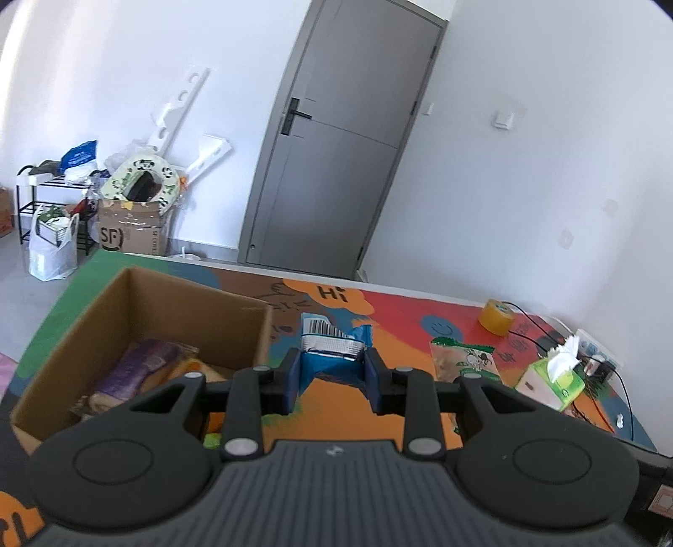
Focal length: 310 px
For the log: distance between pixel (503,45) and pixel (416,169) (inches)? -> 36.1in
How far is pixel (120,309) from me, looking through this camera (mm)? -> 259mm
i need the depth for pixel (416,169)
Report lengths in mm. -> 1727mm
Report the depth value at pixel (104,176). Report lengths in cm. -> 124.1cm
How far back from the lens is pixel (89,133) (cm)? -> 129.9cm
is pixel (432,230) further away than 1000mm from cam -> yes
